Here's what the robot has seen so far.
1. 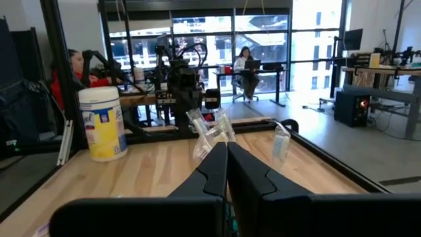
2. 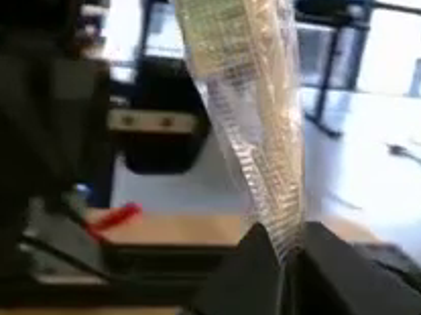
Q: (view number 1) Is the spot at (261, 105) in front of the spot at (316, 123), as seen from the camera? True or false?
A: false
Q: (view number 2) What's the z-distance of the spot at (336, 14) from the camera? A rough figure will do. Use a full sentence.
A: The distance from the camera to the spot at (336, 14) comes out to 4.3 meters.
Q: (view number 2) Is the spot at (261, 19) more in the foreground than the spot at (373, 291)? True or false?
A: false
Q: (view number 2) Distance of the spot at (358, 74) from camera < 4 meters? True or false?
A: false
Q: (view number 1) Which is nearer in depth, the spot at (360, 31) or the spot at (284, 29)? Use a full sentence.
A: Of the two, the spot at (360, 31) and the spot at (284, 29), the one nearest the camera is the spot at (360, 31).
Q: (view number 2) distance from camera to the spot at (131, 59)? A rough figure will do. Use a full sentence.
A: The camera is separated from the spot at (131, 59) by 0.3 meters.
